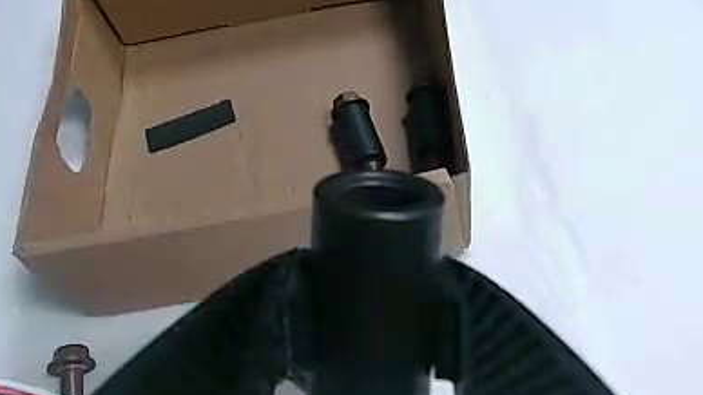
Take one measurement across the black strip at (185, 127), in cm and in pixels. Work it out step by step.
Real size ≈ 5.0 cm
Edges: (147, 142), (232, 111)
Size in the image = √((232 - 147)² + (142 - 111)²) = 90 px
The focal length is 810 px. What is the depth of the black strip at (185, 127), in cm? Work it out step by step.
Distance from the camera = focal length · real size / size in the image = 810 · 5.0 / 90 = 45.0 cm
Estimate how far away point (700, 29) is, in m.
0.455
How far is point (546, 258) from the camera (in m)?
0.381
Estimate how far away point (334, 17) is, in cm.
49.5
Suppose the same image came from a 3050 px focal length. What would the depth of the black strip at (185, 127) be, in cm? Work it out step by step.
Distance from the camera = focal length · real size / size in the image = 3050 · 5.0 / 90 = 169.4 cm
